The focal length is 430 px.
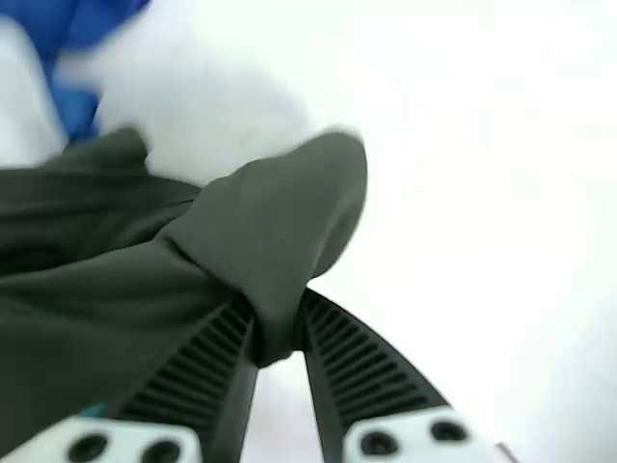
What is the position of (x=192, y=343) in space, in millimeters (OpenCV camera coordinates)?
(-26, 25, 98)

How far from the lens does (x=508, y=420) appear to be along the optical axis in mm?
264

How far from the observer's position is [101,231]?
18.2 cm

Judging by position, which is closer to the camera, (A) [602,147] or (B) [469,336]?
(A) [602,147]

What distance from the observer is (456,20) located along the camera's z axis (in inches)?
7.22

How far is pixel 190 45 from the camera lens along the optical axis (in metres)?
0.19

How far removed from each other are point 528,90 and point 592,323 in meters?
0.14

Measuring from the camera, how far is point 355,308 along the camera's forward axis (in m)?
0.24

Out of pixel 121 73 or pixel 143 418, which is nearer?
pixel 143 418

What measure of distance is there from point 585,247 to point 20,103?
0.26m

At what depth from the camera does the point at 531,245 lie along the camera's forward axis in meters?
0.22

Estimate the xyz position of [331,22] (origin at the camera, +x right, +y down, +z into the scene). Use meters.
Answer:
(0.010, -0.088, 0.184)

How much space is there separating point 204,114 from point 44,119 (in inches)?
2.51

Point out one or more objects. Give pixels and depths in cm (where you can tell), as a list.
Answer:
- dark grey shirt [145, 269]
- crumpled blue shirt [87, 23]: 17.7 cm

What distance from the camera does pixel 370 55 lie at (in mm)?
189

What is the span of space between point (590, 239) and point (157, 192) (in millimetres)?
212

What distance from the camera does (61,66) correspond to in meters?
0.19
